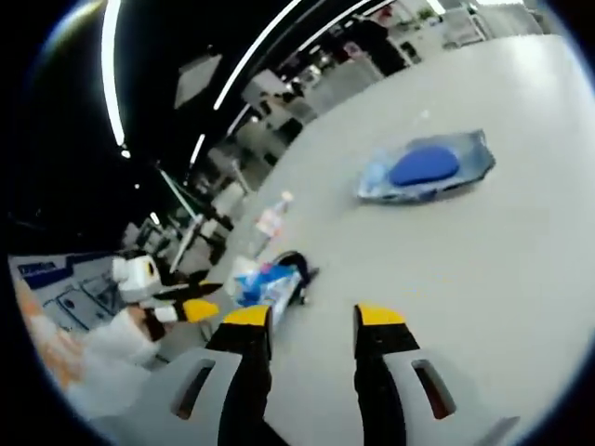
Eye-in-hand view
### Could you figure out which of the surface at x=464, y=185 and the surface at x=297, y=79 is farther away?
the surface at x=297, y=79

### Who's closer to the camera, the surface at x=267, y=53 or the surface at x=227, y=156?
the surface at x=267, y=53

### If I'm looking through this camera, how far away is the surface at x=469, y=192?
about 17 centimetres

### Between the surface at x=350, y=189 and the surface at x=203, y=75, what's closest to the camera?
the surface at x=350, y=189

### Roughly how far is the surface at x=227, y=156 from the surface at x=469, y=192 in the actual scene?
about 502 centimetres

